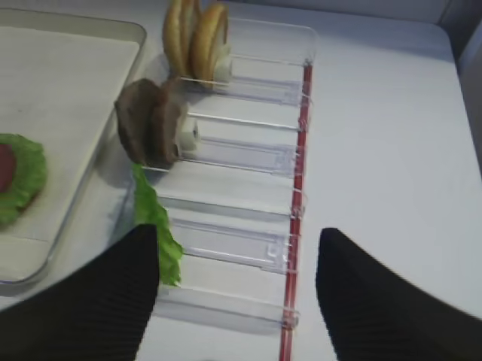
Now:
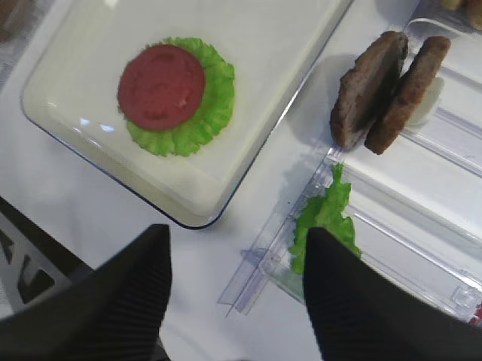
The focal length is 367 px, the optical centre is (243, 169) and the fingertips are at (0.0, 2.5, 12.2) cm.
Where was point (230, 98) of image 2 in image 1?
[41, 164]
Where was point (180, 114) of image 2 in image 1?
out of view
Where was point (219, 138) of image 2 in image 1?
[39, 205]
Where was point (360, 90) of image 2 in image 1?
[128, 105]
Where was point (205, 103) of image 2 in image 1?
[19, 176]
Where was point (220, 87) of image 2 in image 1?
[30, 159]
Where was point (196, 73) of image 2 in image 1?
[7, 155]
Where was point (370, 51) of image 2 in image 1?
[130, 85]
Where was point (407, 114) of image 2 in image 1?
[163, 111]
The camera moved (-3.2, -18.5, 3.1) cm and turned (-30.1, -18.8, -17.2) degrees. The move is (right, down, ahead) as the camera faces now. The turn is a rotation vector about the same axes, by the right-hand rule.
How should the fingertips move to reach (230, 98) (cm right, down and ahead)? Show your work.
Same point in image 1: (41, 164)
Lens distortion: small
With the camera's turn undone = (41, 164) rotated by (30.1, 18.8, 17.2) degrees = (197, -85)
Parallax in y = -85 - 98 = -183 px
Pixels from centre = -85 - 169 = -254 px
Depth = (focal length * move down - pixels from centre * move ahead) / parallax = (367 * (-18.5) - (-254) * 3.1) / (-183) = (-6789.5 - (-787.4)) / (-183) = -6002.1 / (-183) = 32.8 cm
Right of the camera = (x - centre x) * depth / focal length = (230 - 243) * 32.8 / 367 = -1.2 cm
Down from the camera = (y - centre y) * depth / focal length = (98 - 169) * 32.8 / 367 = -6.3 cm
Offset = (right, down, depth) - fingertips = (-1.2, -6.3, 32.8) - (0.0, 2.5, 12.2) = (-1.2, -8.8, 20.6) cm
Between the fingers? no
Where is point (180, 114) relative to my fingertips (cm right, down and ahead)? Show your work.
Same point in image 1: out of view, so can't triangulate
Depth by eye: about 33.7 cm
Right of the camera = (x - centre x) * depth / focal length = (180 - 243) * 33.7 / 367 = -5.8 cm
Down from the camera = (y - centre y) * depth / focal length = (114 - 169) * 33.7 / 367 = -5.1 cm
Offset = (right, down, depth) - fingertips = (-5.8, -5.1, 33.7) - (0.0, 2.5, 12.2) = (-5.8, -7.6, 21.5) cm
Between the fingers? no
